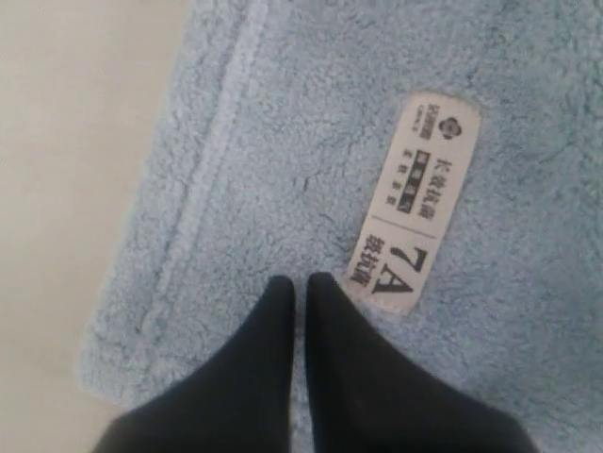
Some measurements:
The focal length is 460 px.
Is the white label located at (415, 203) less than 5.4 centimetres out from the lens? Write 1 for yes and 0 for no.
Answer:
0
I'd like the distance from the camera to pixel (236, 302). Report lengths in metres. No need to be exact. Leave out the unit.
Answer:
0.14
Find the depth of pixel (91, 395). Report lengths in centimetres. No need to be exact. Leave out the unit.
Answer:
15
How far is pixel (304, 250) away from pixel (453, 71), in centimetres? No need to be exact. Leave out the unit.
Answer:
6
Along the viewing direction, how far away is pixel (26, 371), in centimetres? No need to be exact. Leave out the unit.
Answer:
16
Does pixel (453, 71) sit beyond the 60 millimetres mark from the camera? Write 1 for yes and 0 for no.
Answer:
1
